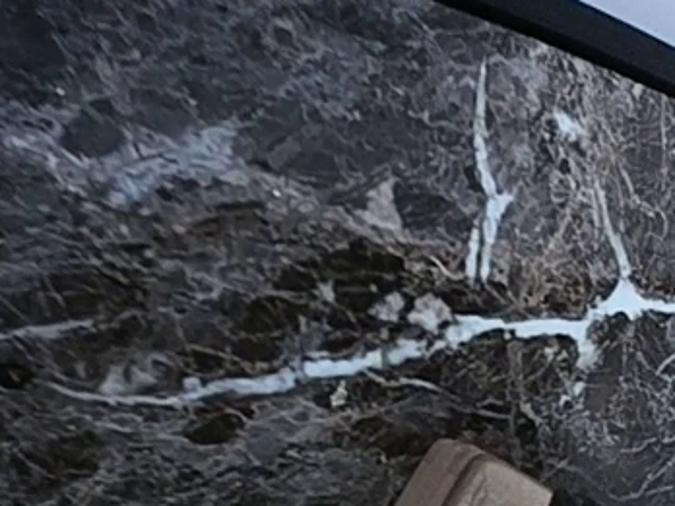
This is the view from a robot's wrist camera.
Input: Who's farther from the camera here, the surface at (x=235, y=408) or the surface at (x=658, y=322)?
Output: The surface at (x=658, y=322), by depth.
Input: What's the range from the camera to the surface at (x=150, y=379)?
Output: 17.0 centimeters.
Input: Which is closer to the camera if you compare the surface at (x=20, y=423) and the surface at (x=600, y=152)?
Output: The surface at (x=20, y=423) is closest.
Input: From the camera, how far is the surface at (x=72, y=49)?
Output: Roughly 16.5 centimeters from the viewpoint.
